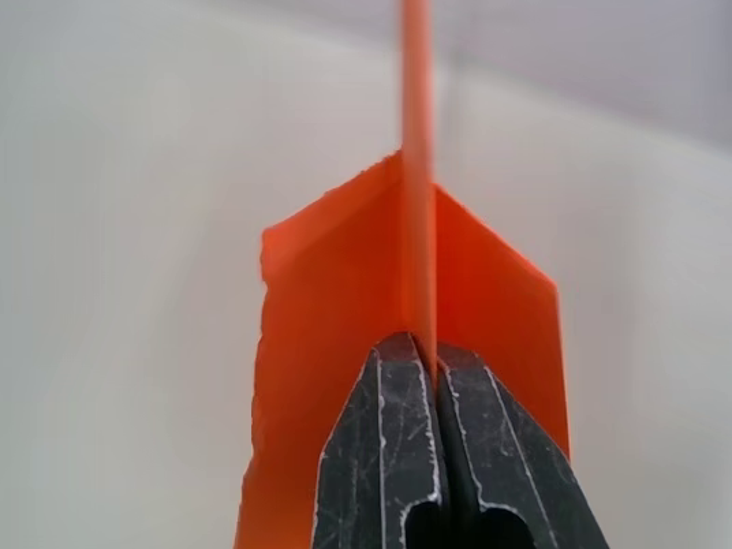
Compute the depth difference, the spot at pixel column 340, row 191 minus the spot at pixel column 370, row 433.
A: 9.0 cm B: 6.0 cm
B: 6.0 cm
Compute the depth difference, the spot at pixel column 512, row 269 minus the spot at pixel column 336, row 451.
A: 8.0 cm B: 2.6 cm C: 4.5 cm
C: 4.5 cm
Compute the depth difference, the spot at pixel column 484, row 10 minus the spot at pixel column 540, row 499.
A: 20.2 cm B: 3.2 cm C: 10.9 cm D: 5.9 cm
C: 10.9 cm
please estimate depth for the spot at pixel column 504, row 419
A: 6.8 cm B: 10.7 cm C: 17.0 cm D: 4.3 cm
A: 6.8 cm
